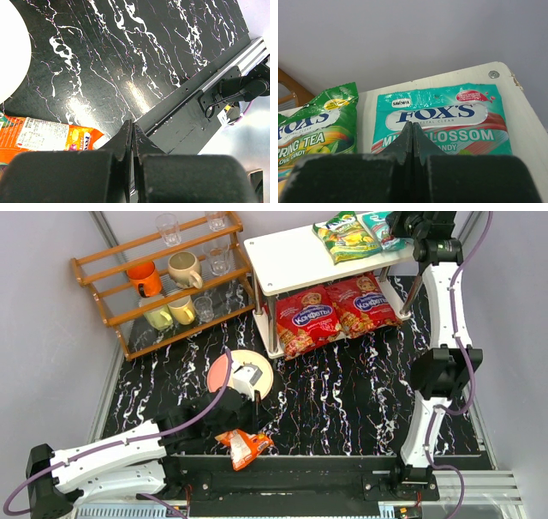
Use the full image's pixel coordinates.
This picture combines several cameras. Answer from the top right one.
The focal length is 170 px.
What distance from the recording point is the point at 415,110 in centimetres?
17.5

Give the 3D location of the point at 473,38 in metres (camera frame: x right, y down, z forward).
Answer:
(0.094, -0.104, 0.263)

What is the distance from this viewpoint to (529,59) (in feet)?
0.915

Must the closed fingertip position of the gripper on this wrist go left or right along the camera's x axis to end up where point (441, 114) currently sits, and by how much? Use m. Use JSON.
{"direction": "right", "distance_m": 0.028}

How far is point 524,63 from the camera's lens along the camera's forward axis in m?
0.289

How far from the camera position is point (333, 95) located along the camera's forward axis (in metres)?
0.192

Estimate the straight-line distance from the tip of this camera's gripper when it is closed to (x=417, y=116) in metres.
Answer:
0.020

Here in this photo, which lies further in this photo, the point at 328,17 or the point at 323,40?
the point at 323,40

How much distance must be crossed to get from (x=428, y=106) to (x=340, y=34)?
0.785ft

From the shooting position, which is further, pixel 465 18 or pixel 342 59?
pixel 342 59

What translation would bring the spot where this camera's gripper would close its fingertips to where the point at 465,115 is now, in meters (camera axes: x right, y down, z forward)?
(0.051, -0.008, 0.008)

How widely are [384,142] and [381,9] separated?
20.1cm

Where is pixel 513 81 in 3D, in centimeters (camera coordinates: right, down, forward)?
(11.3, -2.5, 18.7)

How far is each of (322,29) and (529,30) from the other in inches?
13.55

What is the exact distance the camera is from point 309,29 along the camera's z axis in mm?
307

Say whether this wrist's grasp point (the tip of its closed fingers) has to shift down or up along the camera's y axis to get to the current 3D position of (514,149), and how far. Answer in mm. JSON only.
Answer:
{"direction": "down", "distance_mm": 23}

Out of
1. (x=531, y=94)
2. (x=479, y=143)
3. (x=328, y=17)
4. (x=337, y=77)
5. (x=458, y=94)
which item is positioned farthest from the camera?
(x=337, y=77)

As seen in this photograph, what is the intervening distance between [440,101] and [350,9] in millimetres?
210

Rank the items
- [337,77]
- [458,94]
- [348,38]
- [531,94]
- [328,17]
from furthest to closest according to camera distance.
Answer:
[337,77]
[531,94]
[348,38]
[328,17]
[458,94]

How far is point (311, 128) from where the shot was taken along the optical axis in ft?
0.563

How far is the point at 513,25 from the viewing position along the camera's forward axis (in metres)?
0.233

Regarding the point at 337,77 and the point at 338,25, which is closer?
the point at 338,25

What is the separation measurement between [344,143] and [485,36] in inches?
9.79

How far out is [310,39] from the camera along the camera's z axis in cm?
33.0

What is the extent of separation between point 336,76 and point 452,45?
0.309 m

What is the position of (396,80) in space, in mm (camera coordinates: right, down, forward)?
(-44, -55, 397)

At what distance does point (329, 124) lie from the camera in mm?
169
